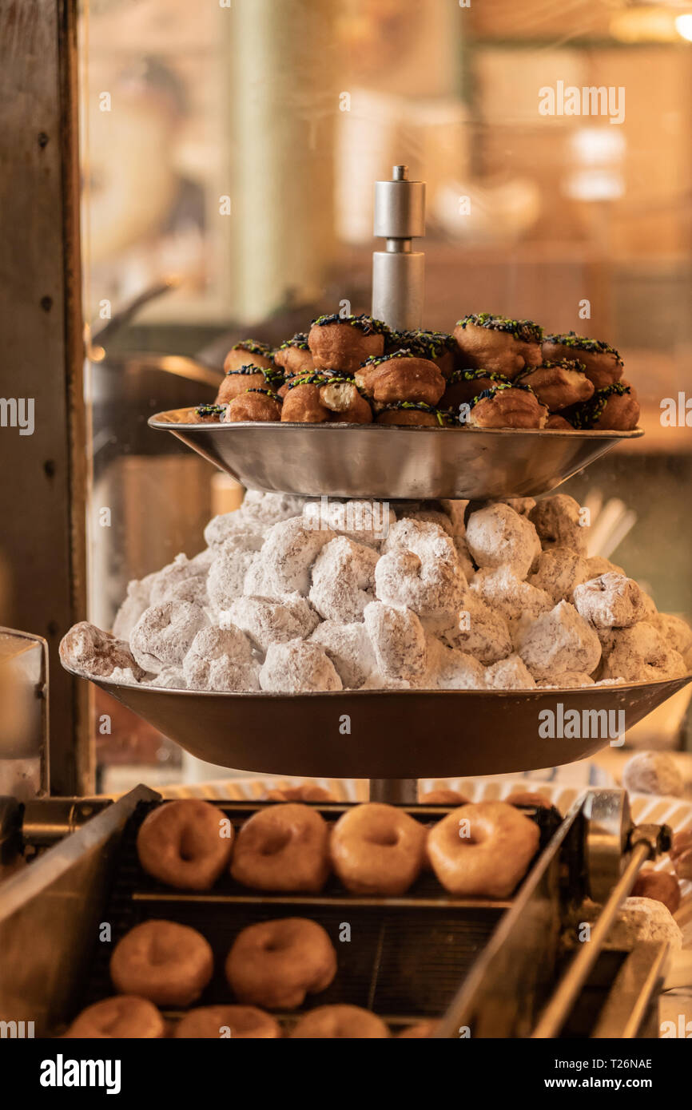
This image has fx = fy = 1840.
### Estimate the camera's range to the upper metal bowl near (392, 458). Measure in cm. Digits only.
121

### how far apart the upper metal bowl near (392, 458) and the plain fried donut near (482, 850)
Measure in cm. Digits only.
27

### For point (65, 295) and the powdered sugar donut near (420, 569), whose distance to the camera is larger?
point (65, 295)

